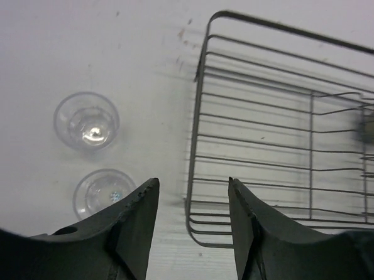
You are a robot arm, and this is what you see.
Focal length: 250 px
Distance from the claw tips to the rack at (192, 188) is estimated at 19 centimeters.
